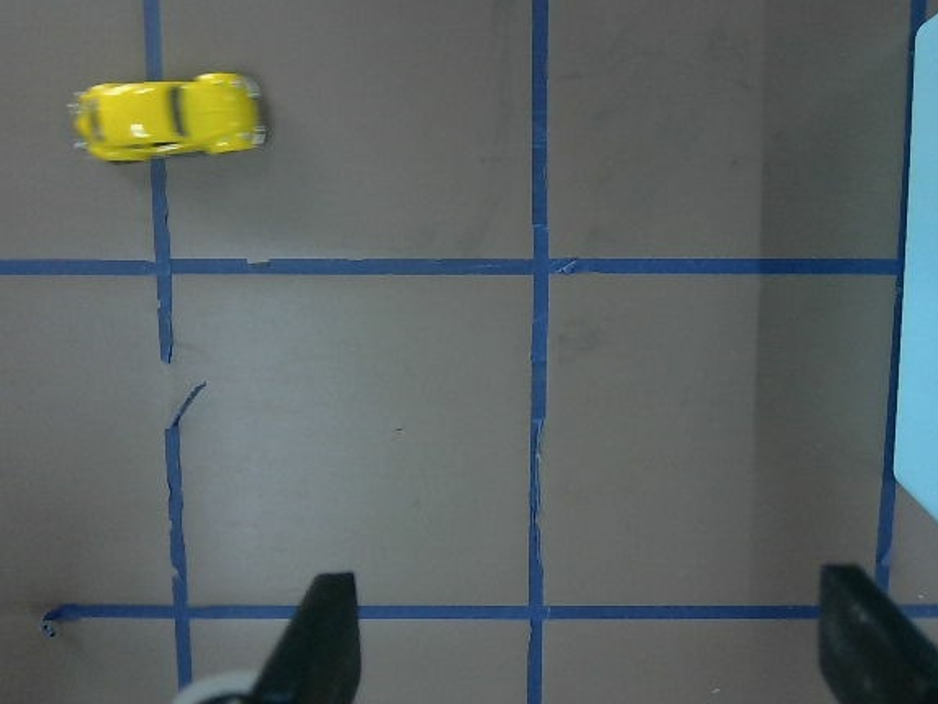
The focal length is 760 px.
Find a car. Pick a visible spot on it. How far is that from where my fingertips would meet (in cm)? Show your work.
Where the fingertips would meet: at (585, 590), depth ≈ 16.0 cm
Car: at (125, 121), depth ≈ 45.3 cm
Forward = object depth − fingertip depth = 45.3 − 16.0 = 29.3 cm
Right of the fingertips ≈ -25.6 cm
Down from the fingertips ≈ -17.0 cm
Straight-line distance = √(forward² + right² + down²) = √(29.3² + (-25.6)² + (-17.0)²) = 42.5 cm
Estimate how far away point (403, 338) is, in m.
0.50
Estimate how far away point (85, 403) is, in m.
0.51
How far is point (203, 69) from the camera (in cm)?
48.0
